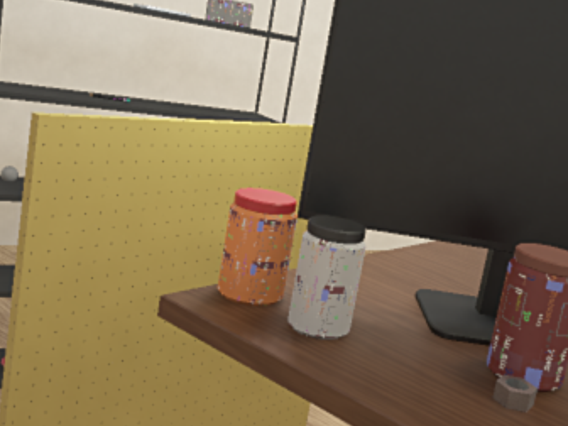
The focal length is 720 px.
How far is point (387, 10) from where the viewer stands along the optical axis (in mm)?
899

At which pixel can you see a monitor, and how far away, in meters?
(536,117), 0.926 meters

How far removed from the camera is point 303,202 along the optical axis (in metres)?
0.960

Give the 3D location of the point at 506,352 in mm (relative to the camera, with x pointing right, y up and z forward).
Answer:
(252, -158, 807)

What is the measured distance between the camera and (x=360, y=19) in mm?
902

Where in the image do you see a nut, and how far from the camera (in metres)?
(514,393), 0.748 metres

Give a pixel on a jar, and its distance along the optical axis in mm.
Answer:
[257,247], 905 mm

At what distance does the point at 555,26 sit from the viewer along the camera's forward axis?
0.898 m

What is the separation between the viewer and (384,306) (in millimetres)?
1000

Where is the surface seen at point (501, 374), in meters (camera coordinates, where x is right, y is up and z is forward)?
(0.248, -0.184, 0.814)

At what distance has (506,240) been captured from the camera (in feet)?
3.168

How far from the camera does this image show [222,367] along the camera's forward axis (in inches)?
59.81

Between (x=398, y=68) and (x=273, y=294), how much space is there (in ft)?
1.090

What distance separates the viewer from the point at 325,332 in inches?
33.44
